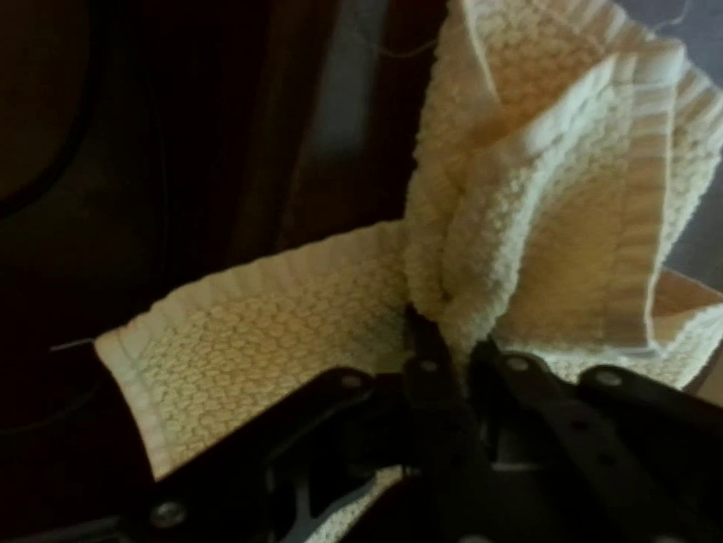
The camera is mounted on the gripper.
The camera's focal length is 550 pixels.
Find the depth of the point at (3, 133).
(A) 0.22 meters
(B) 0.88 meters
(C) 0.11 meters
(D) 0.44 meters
A
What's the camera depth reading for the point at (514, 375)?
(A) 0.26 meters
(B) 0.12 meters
B
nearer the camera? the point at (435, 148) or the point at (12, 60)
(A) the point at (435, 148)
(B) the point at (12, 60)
A
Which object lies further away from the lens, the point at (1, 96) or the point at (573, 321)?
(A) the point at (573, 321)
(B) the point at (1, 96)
B
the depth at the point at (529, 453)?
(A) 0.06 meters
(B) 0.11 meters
B
